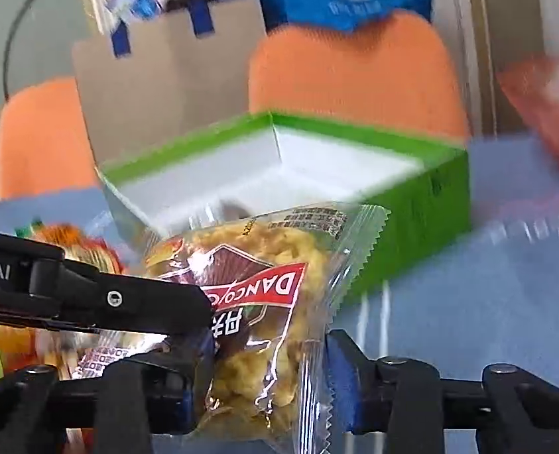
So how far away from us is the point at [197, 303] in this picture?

5.2 in.

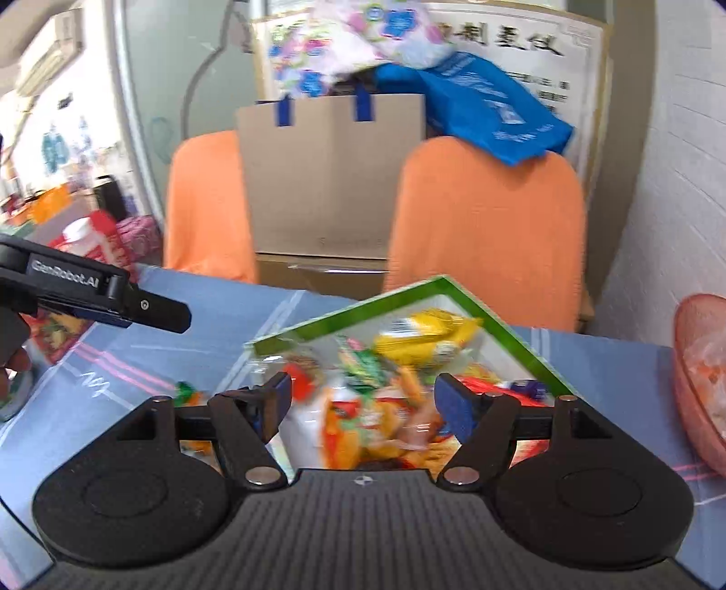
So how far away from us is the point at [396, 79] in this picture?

21.6 in.

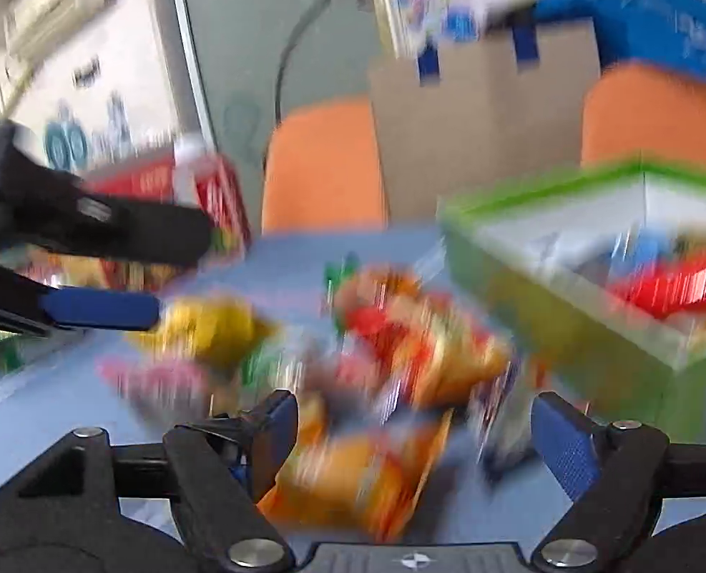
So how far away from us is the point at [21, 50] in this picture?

67.8 in.

